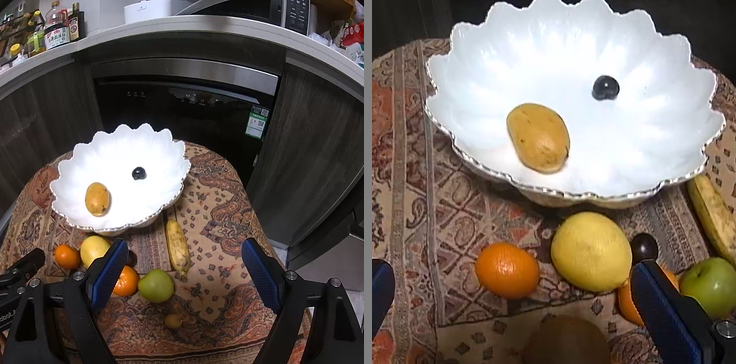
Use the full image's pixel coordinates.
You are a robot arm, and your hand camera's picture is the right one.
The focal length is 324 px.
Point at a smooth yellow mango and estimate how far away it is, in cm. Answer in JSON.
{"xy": [537, 143], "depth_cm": 27.1}
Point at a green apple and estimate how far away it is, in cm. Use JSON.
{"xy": [712, 286], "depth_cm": 19.3}
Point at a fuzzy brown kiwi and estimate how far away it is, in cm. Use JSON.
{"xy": [567, 361], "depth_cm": 17.1}
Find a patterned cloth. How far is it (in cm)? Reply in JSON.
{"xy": [391, 186], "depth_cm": 29.8}
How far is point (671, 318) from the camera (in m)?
0.077
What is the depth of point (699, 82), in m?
0.284
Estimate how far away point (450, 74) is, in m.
0.310
